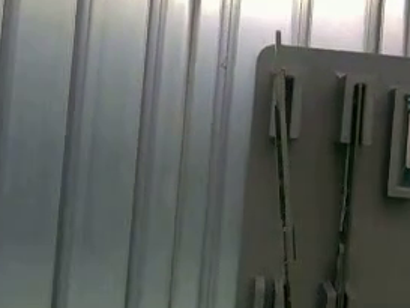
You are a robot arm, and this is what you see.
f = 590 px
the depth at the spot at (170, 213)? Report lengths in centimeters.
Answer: Approx. 32.5 centimetres
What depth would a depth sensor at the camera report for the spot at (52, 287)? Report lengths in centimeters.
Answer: Approx. 33.0 centimetres
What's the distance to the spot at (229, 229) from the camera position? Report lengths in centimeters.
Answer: Approx. 32.3 centimetres
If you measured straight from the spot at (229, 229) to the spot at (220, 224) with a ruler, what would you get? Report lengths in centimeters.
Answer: Approx. 0.5 centimetres
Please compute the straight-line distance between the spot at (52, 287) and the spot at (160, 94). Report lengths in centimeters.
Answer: Approx. 11.9 centimetres
